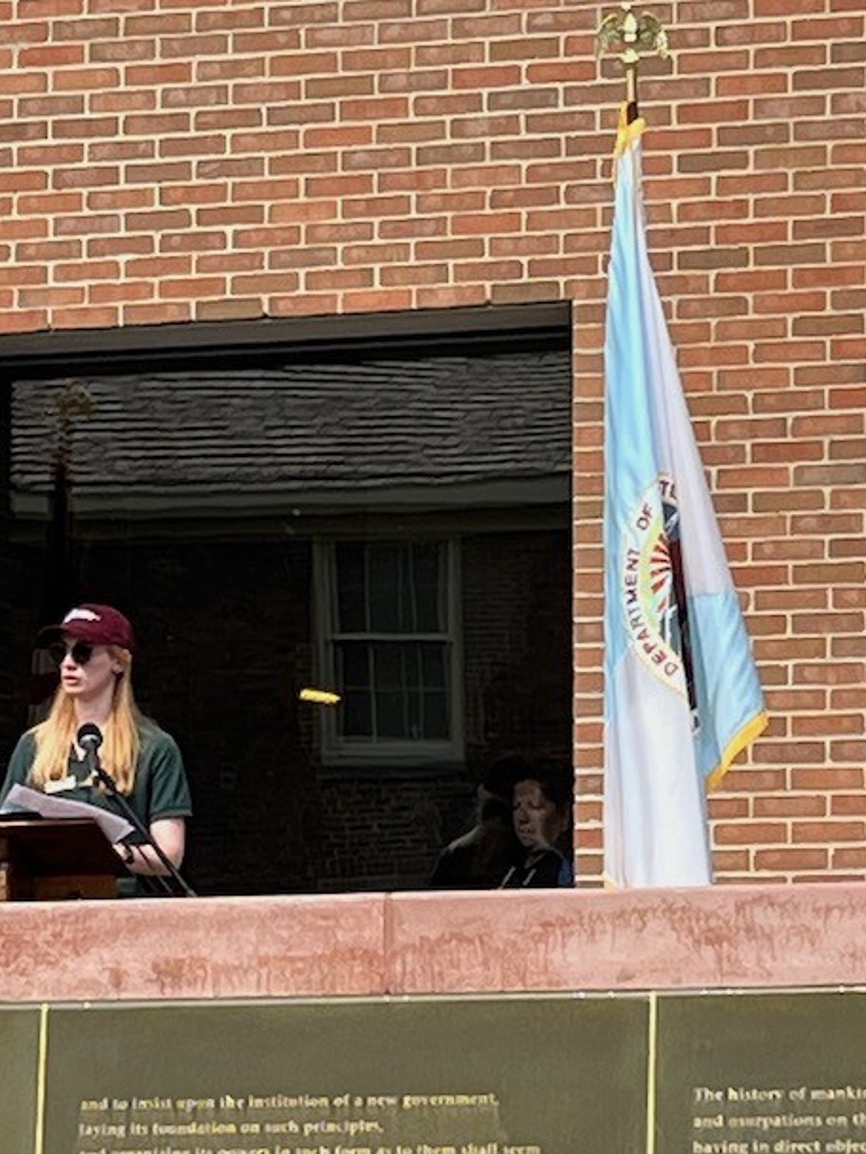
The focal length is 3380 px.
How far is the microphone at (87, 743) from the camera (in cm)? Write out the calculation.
Edge pixels: (98, 726), (92, 768)
Physical span across the line of sight ≈ 11.2 cm
Span in pixels = sqrt((98 - 92)^2 + (768 - 726)^2) = 42 px
Depth = focal length * physical span / span in pixels = 3380 * 11.2 / 42 = 901.3 cm
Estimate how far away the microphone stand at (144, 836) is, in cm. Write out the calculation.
Edge pixels: (97, 759), (195, 895)
Physical span across the line of sight ≈ 42.6 cm
Span in pixels = sqrt((195 - 97)^2 + (895 - 759)^2) = 168 px
Depth = focal length * physical span / span in pixels = 3380 * 42.6 / 168 = 857.1 cm
